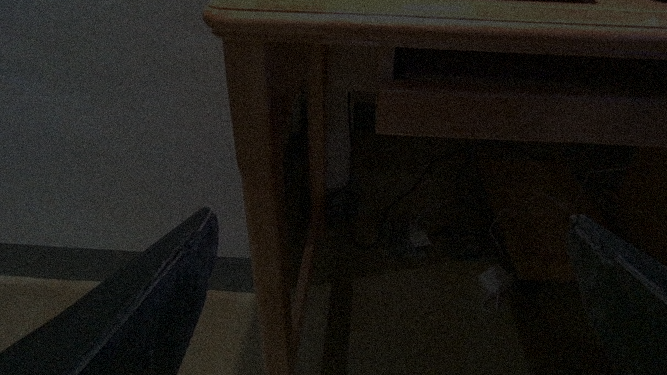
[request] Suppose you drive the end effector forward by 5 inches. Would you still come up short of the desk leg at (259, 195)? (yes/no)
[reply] yes
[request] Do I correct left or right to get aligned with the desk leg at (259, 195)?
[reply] left
